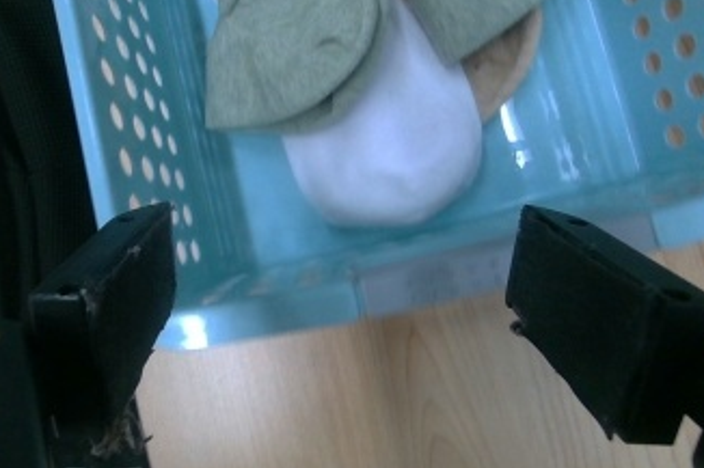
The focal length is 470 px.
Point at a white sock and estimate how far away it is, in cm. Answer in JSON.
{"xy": [383, 164], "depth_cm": 18.5}
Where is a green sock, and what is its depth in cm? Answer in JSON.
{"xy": [290, 44], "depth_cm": 17.3}
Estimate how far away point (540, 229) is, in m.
0.085
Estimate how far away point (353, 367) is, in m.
0.206
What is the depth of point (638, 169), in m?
0.199
